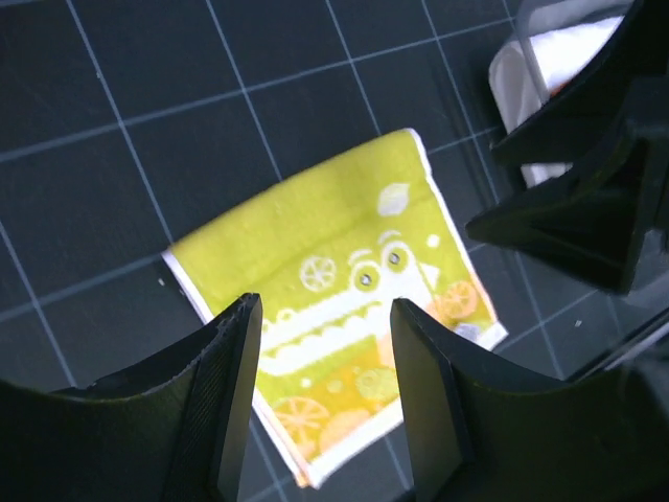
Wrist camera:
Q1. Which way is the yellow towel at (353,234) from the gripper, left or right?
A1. Right.

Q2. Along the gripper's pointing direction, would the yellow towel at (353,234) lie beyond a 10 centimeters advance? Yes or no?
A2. Yes.

